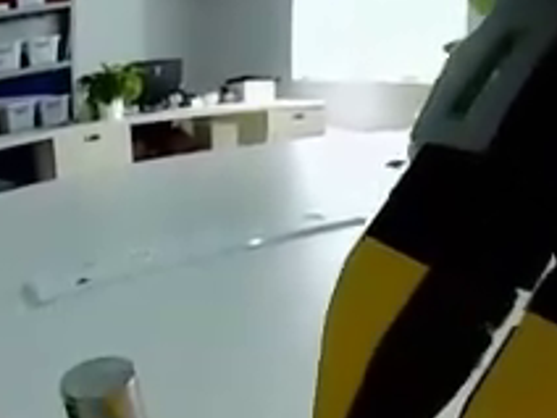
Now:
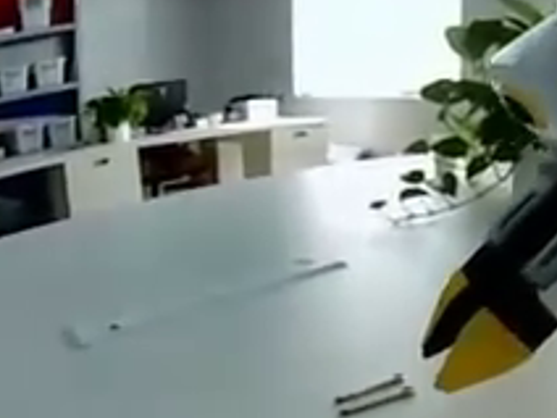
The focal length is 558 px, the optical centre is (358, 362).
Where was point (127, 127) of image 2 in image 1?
[120, 105]
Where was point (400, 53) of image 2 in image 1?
[402, 38]
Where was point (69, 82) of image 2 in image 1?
[63, 61]
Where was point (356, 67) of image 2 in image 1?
[356, 50]
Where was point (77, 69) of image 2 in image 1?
[71, 48]
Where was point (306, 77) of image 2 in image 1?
[304, 61]
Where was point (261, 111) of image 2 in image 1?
[258, 92]
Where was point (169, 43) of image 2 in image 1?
[165, 24]
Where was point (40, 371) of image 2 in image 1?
out of view
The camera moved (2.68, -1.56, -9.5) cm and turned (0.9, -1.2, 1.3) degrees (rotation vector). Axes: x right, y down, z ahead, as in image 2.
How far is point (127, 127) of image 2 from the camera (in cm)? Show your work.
Same point in image 1: (120, 105)
Lens distortion: too large to triangulate
Depth by eye ~ 289.9 cm
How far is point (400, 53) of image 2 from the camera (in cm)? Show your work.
Same point in image 1: (402, 38)
Lens distortion: too large to triangulate
Depth by eye ~ 321.6 cm
